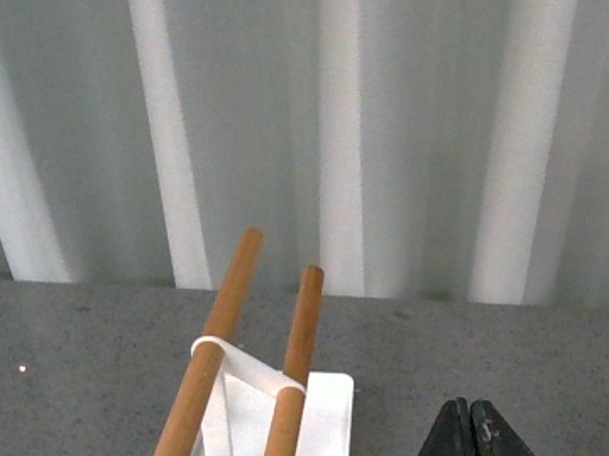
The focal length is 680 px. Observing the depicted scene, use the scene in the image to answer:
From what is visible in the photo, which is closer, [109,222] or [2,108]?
[2,108]

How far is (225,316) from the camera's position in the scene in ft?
1.208

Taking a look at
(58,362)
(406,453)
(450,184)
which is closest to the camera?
(406,453)

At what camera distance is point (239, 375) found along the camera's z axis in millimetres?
356

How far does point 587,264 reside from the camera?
0.632m

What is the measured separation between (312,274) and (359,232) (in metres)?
0.148

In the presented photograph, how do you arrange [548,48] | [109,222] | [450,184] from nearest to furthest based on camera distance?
1. [548,48]
2. [450,184]
3. [109,222]

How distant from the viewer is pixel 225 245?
63.6 cm

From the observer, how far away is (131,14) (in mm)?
537

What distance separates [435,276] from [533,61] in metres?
0.237

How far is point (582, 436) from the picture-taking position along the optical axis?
466 millimetres

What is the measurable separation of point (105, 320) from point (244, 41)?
26.7 cm

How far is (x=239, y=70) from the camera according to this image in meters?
0.574

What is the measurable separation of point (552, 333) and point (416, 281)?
14.0cm

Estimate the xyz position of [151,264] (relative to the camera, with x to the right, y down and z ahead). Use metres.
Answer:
(-0.151, 0.038, 0.703)

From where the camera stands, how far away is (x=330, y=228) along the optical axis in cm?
61.9

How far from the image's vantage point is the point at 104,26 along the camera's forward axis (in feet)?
1.908

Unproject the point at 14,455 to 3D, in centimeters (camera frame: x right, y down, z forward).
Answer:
(-19.6, 15.5, 47.4)

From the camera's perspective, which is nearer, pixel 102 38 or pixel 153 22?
pixel 153 22

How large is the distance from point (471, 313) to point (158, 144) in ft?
1.030

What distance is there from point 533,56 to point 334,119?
164mm

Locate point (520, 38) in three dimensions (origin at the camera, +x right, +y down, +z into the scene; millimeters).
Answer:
(167, -147, 516)
